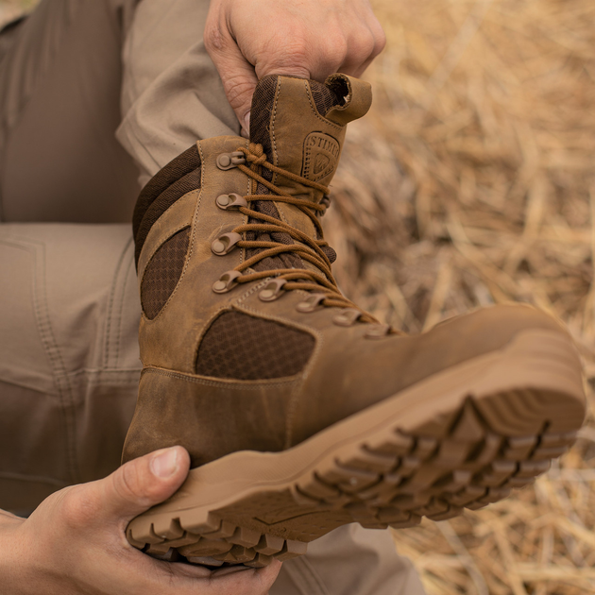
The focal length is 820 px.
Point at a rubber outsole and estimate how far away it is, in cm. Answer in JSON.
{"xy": [383, 463], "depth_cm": 41.5}
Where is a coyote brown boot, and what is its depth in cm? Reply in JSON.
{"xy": [315, 358], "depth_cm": 46.2}
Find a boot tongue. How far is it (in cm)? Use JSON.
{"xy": [301, 144], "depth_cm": 54.6}
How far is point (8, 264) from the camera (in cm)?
62.0
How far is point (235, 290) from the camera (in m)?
0.503
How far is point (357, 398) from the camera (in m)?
0.440
